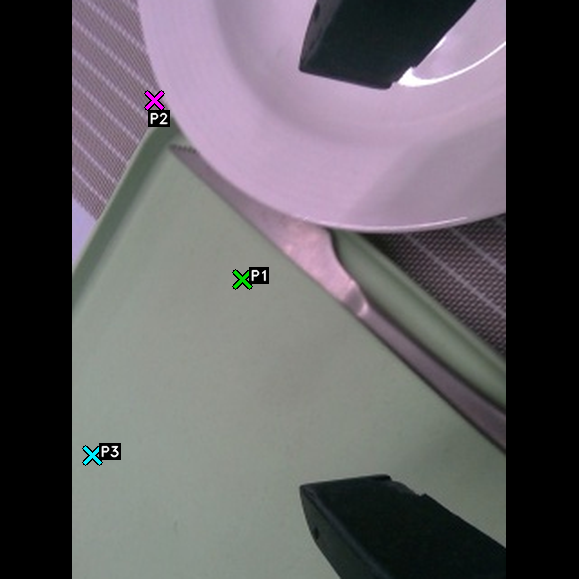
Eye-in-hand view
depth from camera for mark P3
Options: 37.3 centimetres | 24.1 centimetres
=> 24.1 centimetres
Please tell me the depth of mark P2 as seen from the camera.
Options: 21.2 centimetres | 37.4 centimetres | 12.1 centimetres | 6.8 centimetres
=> 21.2 centimetres
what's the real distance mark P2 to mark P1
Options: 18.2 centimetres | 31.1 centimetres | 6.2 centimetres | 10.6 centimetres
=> 10.6 centimetres
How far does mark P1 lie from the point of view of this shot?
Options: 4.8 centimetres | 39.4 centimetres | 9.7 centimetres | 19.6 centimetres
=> 19.6 centimetres
